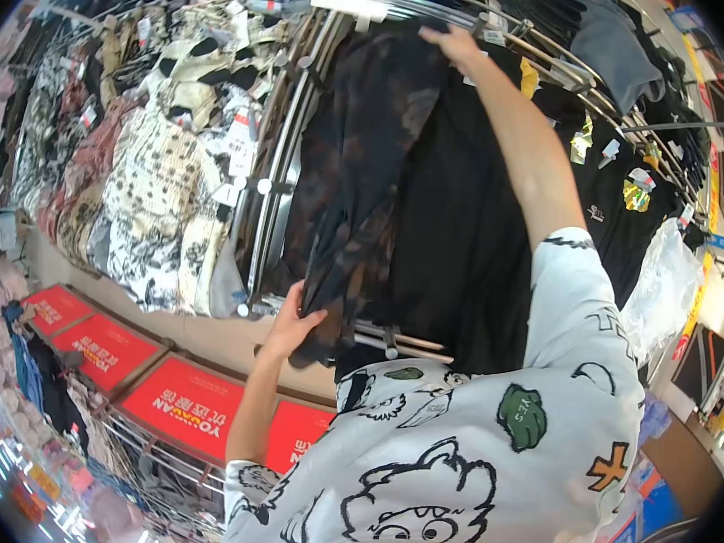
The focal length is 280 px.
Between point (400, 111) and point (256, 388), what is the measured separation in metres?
0.498

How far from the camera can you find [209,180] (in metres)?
0.434

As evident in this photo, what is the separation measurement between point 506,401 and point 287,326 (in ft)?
1.121

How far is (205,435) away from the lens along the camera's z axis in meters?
0.960

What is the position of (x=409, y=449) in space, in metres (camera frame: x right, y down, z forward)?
(0.047, 0.174, 0.229)

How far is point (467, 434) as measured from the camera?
195 mm

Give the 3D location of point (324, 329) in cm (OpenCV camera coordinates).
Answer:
(-6.8, 10.4, 49.4)

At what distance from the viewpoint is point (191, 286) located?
466mm

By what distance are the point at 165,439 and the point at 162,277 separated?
965mm

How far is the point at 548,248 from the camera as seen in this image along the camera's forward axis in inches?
8.34

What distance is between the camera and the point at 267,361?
39.5cm

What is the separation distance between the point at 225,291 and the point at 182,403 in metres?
1.059

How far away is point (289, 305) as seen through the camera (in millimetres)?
453

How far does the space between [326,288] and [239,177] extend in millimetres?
254

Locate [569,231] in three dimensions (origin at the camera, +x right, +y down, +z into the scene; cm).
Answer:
(19.5, -3.6, 20.4)

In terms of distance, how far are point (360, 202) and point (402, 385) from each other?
345 millimetres

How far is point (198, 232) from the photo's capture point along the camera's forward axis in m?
0.462

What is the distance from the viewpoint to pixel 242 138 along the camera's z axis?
416 millimetres
